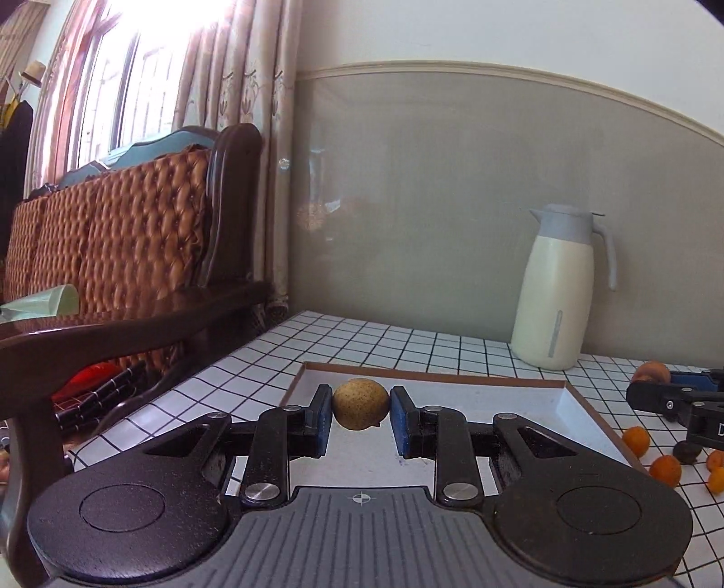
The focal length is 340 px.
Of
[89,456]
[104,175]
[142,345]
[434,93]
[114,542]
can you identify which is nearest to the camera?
[114,542]

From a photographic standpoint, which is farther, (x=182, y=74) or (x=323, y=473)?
(x=182, y=74)

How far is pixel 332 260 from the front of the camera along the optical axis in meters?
0.737

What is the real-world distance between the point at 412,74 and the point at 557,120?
317mm

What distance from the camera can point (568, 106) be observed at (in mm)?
498

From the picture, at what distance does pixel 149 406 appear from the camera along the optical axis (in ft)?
1.077

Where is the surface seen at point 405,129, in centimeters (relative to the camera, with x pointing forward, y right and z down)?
(61.9, 9.2, -37.6)

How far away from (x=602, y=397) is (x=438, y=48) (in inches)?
29.37

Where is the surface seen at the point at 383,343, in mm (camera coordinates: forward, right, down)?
(592, 39, 54)

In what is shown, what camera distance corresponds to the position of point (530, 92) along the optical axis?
51.7cm

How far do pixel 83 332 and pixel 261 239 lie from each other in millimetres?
472

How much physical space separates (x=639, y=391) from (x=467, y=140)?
0.584m

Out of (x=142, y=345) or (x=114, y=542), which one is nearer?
(x=114, y=542)

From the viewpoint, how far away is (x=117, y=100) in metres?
0.943

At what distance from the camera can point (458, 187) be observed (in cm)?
61.9

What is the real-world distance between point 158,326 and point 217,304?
136 mm

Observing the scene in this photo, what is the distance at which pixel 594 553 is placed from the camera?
1.39 inches

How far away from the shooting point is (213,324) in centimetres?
57.7

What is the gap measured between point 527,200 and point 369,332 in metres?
0.408

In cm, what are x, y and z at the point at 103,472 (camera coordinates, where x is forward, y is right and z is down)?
(5.4, -5.8, 3.6)

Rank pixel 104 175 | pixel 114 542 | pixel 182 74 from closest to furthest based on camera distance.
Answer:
pixel 114 542, pixel 182 74, pixel 104 175

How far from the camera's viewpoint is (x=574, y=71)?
473 millimetres
